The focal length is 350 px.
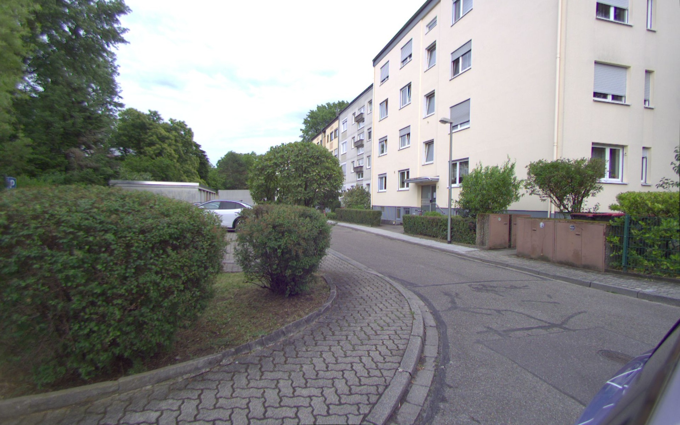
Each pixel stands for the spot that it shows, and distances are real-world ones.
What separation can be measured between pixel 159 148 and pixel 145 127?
14.5ft

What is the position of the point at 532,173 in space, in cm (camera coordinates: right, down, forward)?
(563, -96, 1004)

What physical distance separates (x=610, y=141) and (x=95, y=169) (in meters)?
24.2

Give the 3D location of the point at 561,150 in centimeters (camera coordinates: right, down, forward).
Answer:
(781, -192, 1213)

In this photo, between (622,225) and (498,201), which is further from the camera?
(498,201)

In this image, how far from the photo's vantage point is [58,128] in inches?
726

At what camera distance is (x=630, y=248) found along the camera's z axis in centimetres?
754

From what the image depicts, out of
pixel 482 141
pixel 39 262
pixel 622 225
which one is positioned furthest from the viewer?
pixel 482 141

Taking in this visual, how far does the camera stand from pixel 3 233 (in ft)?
7.52

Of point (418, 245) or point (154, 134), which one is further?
point (154, 134)

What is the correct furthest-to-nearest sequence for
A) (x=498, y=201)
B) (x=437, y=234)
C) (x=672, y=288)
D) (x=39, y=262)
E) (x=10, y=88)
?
1. (x=437, y=234)
2. (x=498, y=201)
3. (x=672, y=288)
4. (x=10, y=88)
5. (x=39, y=262)

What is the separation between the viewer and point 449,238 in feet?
43.3

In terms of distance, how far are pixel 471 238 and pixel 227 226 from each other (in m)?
10.5

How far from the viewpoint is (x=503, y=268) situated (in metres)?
8.45

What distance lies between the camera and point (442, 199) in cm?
1928

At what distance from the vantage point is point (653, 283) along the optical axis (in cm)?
661

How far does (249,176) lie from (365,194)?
2372 cm

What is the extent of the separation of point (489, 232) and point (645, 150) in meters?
7.32

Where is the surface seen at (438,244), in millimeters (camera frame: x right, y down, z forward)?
(3795, 1262, 12934)

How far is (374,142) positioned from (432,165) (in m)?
9.53

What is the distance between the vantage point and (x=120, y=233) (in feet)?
8.19

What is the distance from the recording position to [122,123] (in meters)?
47.1

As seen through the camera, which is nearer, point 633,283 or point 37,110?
point 633,283
